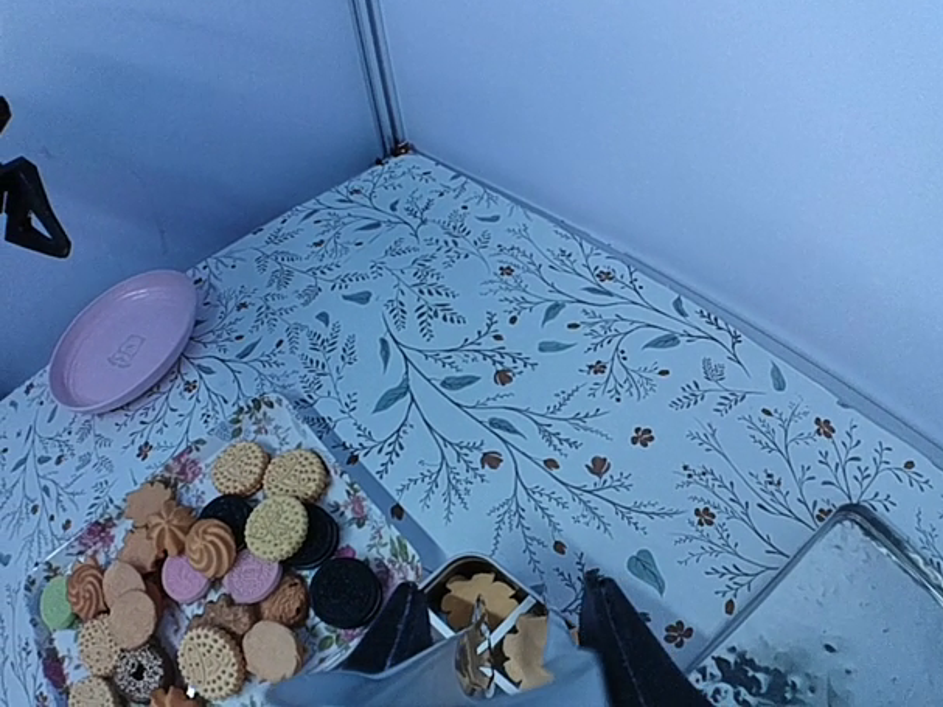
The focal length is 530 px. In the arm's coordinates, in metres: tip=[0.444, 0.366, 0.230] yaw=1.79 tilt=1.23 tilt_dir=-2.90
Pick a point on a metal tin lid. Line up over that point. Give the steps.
Metal tin lid: at (847, 616)
Going straight down, the gripper lands at: (536, 700)
Error right in the image: about 0.198 m
Error up in the image: about 0.019 m
Image right, in the arm's axes = (cos(yaw), sin(yaw)) = (cos(1.79), sin(1.79)) = (-0.217, 0.976)
Image up, in the arm's axes = (-sin(yaw), cos(yaw)) = (-0.976, -0.217)
Move = error right * image right + error up * image up = 0.198 * (-0.217, 0.976) + 0.019 * (-0.976, -0.217) = (-0.062, 0.189) m
Goal = tip + move = (0.444, 0.366) + (-0.062, 0.189) = (0.382, 0.555) m
Distance to move = sqrt((-0.062)^2 + 0.189^2) = 0.199 m
Lined up before the move (within 0.02 m)? 0.199 >= 0.02, so no
